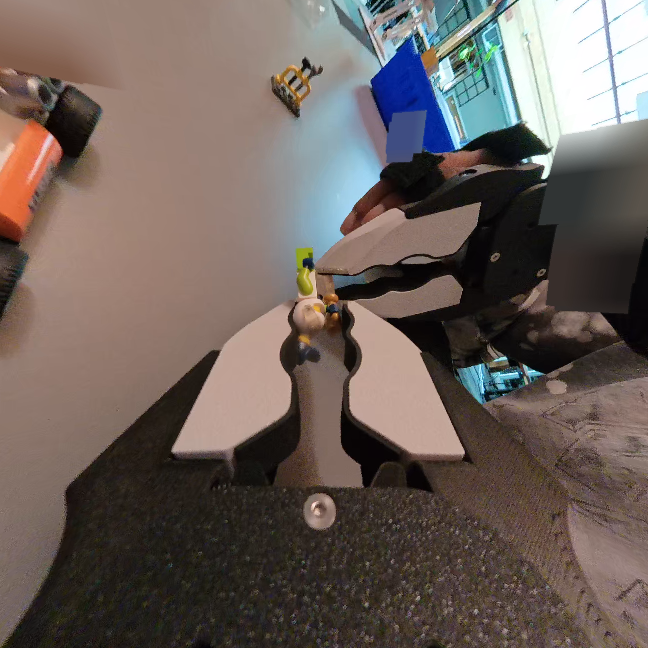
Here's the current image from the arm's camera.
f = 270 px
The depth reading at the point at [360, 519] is 4.8 cm.
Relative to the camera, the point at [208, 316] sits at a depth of 12.9 cm.
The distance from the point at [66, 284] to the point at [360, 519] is 11.2 cm.
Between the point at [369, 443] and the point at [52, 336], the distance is 10.1 cm.
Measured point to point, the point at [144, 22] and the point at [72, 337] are 17.3 cm apart.
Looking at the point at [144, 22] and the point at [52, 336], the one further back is the point at [144, 22].
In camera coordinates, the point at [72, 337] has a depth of 8.8 cm.
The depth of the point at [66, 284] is 9.0 cm.
